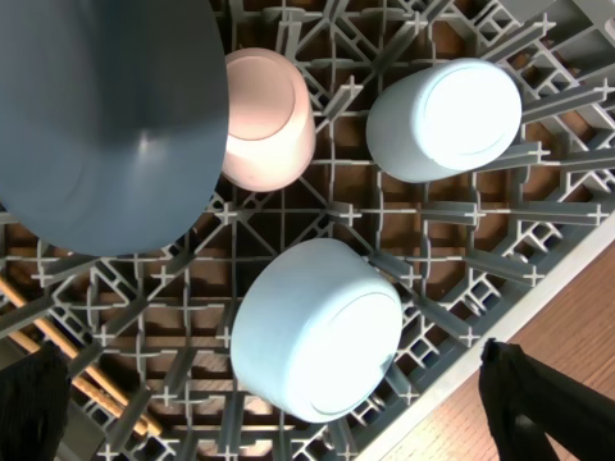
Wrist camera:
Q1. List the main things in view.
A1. Bowls, cups, chopsticks, a grey dish rack, gripper fingers

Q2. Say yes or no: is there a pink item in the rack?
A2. Yes, there is a pink item in the rack.

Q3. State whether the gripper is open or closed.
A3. The gripper is open.

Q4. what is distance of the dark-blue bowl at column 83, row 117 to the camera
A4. about 187 millimetres

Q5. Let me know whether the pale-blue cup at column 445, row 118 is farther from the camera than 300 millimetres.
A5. no

